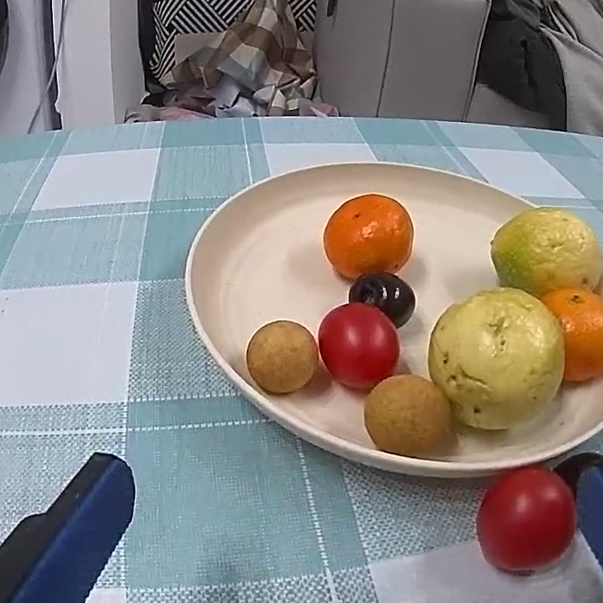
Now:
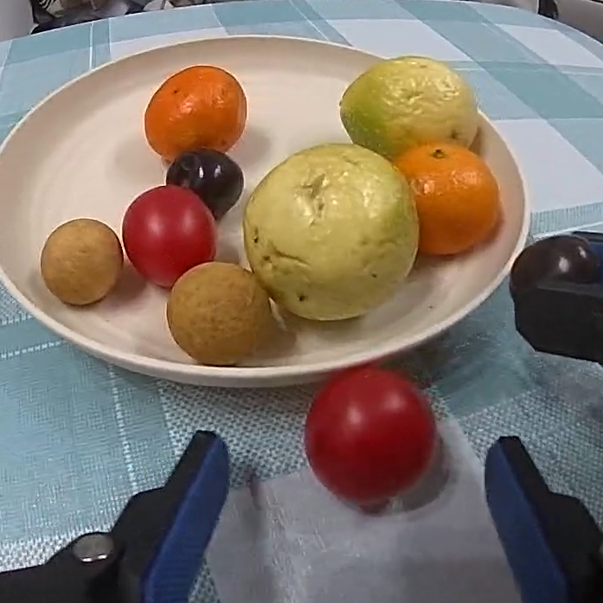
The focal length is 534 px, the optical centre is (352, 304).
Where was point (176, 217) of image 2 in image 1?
[369, 331]
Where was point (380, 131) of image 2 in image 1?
[527, 273]
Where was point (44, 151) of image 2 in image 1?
[228, 247]
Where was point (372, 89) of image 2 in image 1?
[522, 236]
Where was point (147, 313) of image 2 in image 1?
[334, 407]
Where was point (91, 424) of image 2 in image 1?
[283, 494]
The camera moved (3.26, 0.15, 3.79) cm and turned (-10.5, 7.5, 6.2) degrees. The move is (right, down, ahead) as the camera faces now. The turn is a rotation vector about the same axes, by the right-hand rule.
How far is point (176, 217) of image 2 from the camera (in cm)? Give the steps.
In image 1: (369, 331)
Lens distortion: too large to triangulate
Estimated depth ≈ 14.4 cm
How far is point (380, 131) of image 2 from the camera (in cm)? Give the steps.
In image 1: (527, 273)
Lens distortion: too large to triangulate
Estimated depth ≈ 18.7 cm
